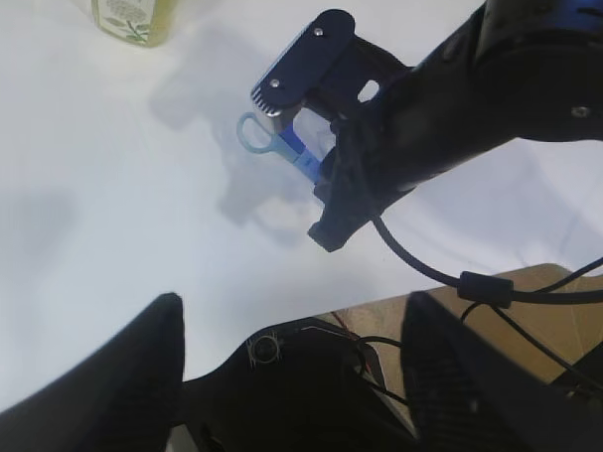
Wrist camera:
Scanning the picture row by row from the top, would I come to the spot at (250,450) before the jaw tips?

no

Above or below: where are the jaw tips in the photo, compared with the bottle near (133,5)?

below

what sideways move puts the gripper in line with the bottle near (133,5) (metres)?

left by 0.113

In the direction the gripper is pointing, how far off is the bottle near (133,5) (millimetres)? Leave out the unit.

274

